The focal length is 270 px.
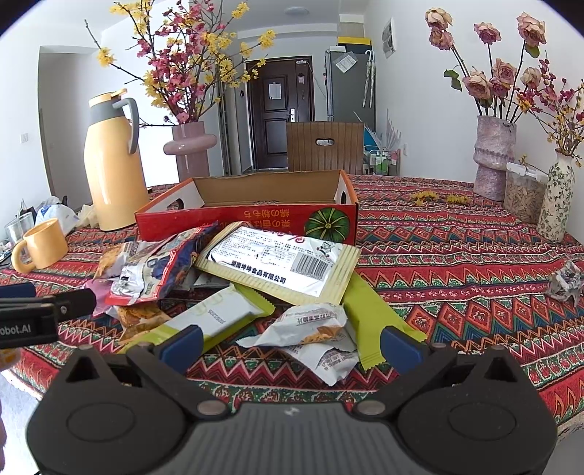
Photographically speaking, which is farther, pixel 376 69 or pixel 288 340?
pixel 376 69

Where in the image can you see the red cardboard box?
(251, 220)

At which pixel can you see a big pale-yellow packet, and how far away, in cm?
[281, 267], 26.6 cm

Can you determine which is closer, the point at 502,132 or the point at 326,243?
the point at 326,243

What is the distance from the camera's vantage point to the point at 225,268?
0.28 meters

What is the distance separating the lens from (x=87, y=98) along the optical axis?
7.416 ft

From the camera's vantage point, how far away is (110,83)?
2.20 m

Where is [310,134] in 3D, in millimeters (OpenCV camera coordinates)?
(89, -655, 1270)

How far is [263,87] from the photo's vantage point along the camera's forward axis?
4061 mm

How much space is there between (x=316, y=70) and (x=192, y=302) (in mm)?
4752

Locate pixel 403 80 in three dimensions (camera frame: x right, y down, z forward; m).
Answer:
(0.855, -1.403, 1.611)

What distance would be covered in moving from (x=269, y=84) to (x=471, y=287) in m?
4.97

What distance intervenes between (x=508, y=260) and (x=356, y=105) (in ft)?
10.02

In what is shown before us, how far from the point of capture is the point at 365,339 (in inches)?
7.69

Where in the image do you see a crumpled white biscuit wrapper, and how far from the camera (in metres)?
(307, 325), 0.182 metres

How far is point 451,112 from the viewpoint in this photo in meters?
1.02

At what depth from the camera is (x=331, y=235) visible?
35.4cm

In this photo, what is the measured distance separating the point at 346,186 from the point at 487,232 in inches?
11.19

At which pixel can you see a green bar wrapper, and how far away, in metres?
[219,316], 0.232 metres

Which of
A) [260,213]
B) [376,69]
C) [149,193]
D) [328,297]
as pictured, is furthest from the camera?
[376,69]

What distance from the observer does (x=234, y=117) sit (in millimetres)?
3600
